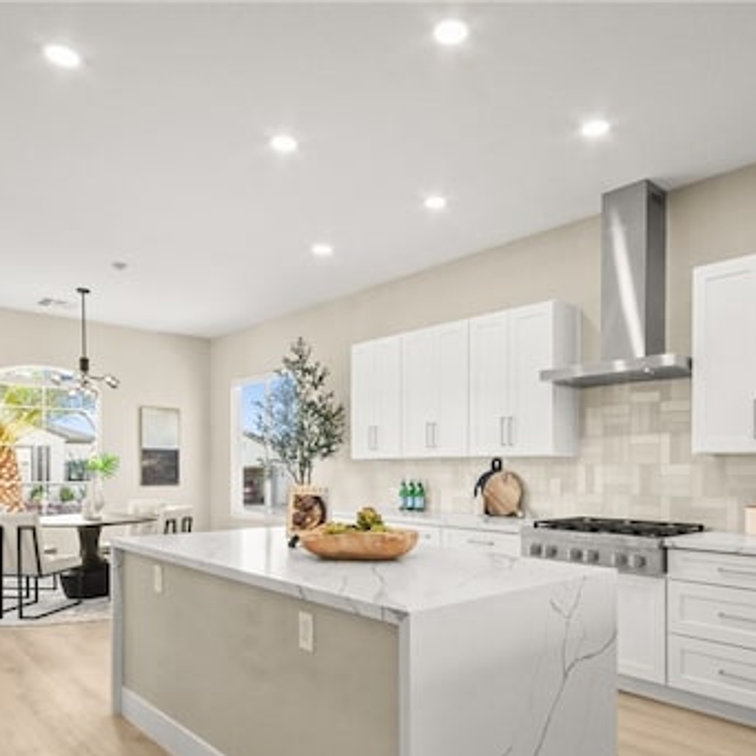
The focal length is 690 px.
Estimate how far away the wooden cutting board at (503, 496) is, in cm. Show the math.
Edge pixels: (503, 470), (503, 517)
Physical size ≈ 34.8 cm
Apparent size = 517 - 470 = 47 px
Depth = focal length * physical size / apparent size = 690 * 34.8 / 47 = 510.9 cm
